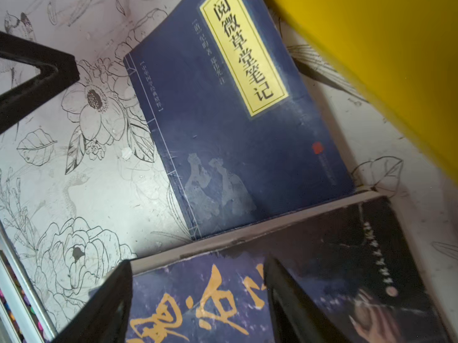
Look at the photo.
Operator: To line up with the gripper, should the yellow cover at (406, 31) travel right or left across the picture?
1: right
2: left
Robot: 2: left
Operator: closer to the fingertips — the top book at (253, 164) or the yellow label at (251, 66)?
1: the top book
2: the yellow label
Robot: 1: the top book
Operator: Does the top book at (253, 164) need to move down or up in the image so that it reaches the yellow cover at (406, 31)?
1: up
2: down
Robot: 1: up
